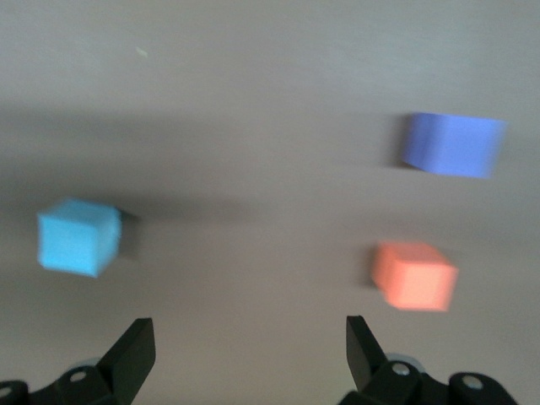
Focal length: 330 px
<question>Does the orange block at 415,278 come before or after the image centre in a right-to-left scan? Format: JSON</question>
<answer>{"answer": "before"}</answer>
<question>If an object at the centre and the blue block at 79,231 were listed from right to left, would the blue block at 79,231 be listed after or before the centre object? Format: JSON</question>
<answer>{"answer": "after"}</answer>
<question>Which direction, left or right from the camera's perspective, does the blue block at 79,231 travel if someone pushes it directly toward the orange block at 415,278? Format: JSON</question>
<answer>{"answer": "right"}</answer>
